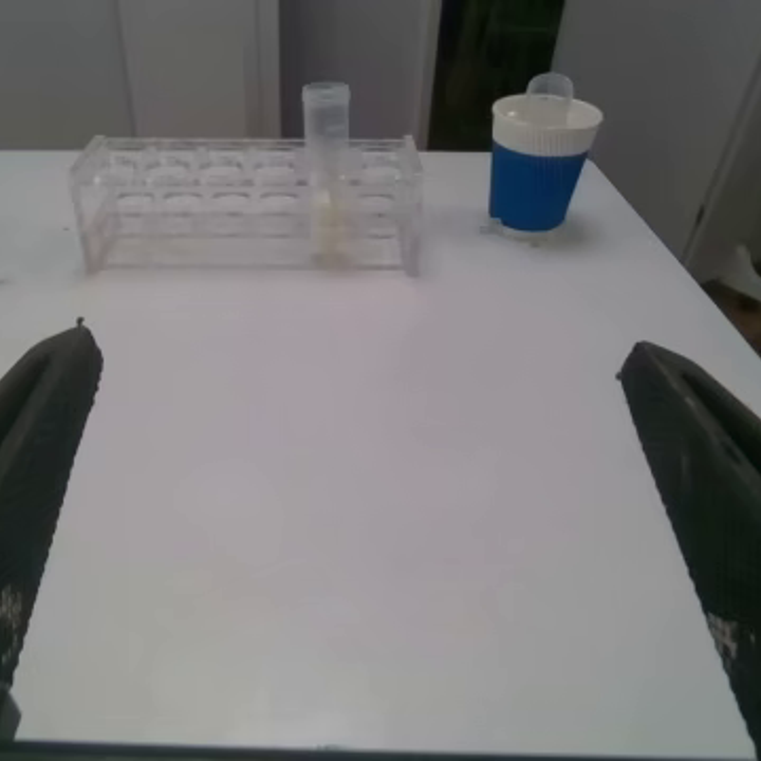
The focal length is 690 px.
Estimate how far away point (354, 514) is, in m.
0.322
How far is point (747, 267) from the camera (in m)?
1.693
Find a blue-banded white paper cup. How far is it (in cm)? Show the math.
Location: (546, 125)
Endpoints: (542, 232), (548, 95)
Size in pixels = √((548 - 542)² + (232 - 95)²) = 137 px
Physical size ≈ 9.8 cm
Distance from the camera = focal length · physical size / size in pixels = 690 · 9.8 / 137 = 49.4 cm
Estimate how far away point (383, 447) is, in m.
0.356
